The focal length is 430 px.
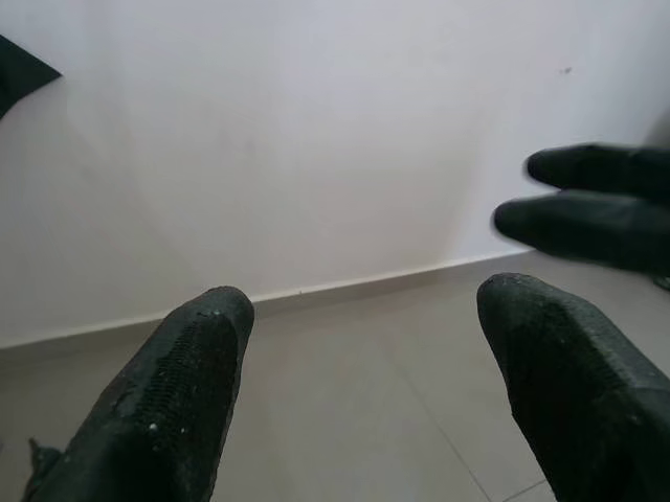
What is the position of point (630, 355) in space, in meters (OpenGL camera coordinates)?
(0.043, -0.016, -0.063)

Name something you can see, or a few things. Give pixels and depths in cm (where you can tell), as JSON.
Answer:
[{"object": "white wall", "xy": [293, 136], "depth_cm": 88.1}, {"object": "low skirting strip", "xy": [345, 283]}]

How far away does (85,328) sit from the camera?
3.197 feet

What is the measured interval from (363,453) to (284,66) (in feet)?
2.552

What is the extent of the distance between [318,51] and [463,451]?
85.6 cm

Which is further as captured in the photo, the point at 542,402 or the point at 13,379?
the point at 13,379

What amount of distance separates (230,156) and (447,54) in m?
0.496

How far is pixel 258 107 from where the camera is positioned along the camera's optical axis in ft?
2.731

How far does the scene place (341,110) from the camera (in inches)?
34.72

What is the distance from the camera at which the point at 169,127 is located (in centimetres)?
80.7

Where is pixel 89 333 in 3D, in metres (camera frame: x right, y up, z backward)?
(-0.577, -0.193, -0.983)

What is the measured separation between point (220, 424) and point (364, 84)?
2.888 ft

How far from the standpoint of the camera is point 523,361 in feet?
0.256

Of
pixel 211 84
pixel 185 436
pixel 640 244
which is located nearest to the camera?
pixel 185 436

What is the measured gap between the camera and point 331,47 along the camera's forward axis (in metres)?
0.815

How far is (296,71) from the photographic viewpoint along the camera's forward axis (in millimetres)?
820

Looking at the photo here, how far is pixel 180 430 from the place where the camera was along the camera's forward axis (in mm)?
62

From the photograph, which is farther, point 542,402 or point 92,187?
point 92,187
